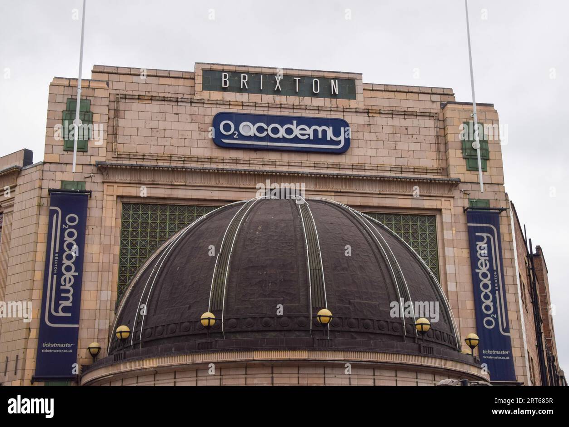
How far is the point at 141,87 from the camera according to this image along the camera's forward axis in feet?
146

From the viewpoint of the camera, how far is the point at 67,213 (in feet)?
135

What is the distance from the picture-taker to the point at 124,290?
4009 cm

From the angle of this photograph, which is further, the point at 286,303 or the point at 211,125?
the point at 211,125

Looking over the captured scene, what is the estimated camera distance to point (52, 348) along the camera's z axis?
38.5m

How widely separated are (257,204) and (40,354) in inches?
467

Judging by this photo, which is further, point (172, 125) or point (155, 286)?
point (172, 125)

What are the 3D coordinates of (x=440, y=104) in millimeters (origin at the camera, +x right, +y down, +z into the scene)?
(8409, -5851, 46603)

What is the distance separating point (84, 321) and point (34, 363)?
9.28 feet

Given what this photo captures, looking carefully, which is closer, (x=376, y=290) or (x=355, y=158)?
(x=376, y=290)

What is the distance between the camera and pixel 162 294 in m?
33.0

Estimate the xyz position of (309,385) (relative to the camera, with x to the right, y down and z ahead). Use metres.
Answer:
(0.84, 5.75, 28.94)

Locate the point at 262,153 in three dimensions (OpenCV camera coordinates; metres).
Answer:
(-1.13, -3.09, 44.21)

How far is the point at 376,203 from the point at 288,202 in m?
8.18

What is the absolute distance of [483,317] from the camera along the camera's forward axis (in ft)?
137

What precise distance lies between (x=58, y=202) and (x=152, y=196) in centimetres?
448

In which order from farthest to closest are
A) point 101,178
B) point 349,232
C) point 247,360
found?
1. point 101,178
2. point 349,232
3. point 247,360

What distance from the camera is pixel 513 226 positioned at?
45.4 m

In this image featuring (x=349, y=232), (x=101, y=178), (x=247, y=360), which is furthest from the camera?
(x=101, y=178)

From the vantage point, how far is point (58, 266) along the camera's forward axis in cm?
4026

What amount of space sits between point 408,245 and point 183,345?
1308 cm

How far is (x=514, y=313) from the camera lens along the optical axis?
42.2m
